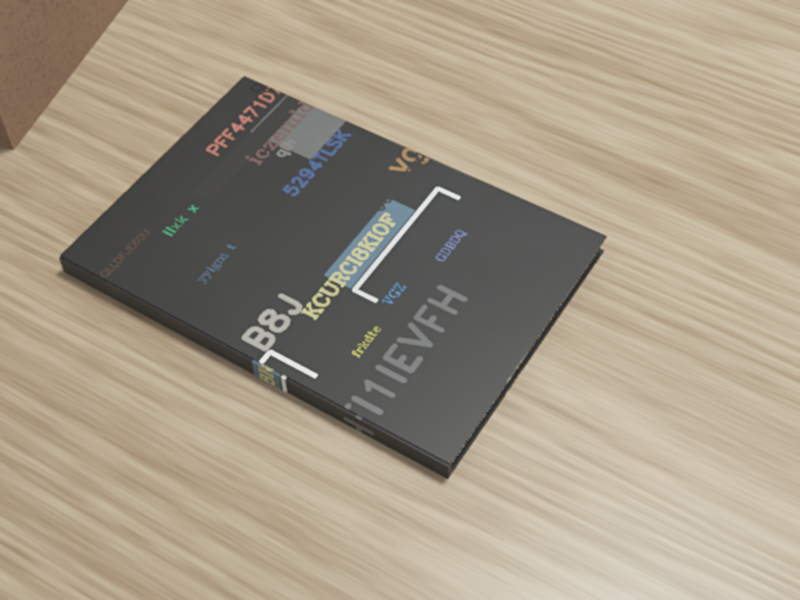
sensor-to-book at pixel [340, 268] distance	50.0 centimeters
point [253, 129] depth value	54.9 centimeters
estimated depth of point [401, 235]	51.0 centimeters
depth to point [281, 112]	55.5 centimeters
